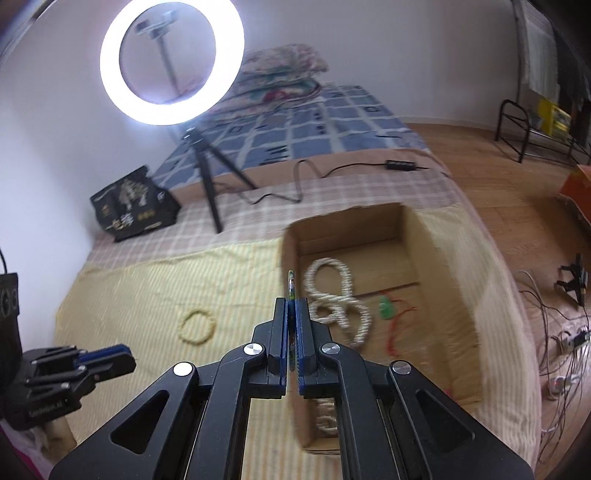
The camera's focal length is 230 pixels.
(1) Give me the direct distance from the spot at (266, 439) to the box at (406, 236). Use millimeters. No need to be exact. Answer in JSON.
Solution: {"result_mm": 306}
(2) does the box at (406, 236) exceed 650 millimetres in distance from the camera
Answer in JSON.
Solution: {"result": false}
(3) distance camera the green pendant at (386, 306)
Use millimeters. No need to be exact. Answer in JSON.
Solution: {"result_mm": 248}
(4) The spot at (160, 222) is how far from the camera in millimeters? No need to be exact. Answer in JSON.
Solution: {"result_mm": 465}
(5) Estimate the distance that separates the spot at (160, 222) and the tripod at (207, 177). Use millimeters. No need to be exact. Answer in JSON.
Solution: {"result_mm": 183}
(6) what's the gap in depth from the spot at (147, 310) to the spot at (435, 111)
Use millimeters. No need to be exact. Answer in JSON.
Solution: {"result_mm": 905}
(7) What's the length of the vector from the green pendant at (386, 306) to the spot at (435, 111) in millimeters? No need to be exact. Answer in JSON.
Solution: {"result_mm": 1751}
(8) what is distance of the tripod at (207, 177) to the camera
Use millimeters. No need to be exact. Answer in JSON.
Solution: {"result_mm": 388}
